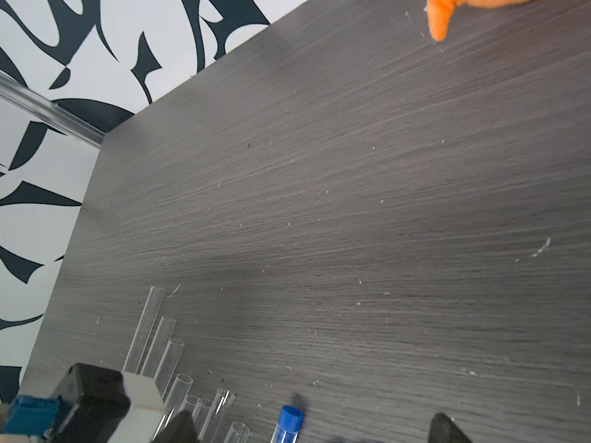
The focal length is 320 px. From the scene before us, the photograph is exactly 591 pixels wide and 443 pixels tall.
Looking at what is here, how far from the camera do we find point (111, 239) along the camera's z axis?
0.569m

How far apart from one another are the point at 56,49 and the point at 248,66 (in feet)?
1.251

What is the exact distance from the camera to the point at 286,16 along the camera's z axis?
1.489 ft

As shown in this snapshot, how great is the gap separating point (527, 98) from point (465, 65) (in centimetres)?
5.6

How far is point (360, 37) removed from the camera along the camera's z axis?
32.6cm

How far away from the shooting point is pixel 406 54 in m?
0.276

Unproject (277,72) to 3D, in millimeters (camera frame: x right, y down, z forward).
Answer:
(-20, -171, 411)

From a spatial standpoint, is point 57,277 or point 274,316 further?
point 57,277

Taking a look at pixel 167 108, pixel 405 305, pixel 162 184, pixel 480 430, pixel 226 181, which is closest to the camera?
pixel 480 430

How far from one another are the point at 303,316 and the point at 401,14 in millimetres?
269

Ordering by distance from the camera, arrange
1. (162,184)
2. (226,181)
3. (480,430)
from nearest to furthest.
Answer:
(480,430) < (226,181) < (162,184)

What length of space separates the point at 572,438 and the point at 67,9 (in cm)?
73.2

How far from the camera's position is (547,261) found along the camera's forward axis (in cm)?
15.6

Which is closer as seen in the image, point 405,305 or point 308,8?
point 405,305

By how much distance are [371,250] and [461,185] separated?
7.2cm

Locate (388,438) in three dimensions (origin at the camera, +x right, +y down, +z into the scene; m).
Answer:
(0.055, 0.120, 0.175)

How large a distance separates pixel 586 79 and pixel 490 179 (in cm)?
7.1

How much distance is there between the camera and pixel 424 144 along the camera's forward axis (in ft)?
0.756

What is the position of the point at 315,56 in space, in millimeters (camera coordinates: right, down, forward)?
(24, -172, 369)

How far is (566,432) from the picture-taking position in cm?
12.7

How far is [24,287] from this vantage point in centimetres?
67.1

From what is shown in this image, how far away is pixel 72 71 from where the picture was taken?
645 mm

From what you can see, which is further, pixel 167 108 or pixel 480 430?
pixel 167 108
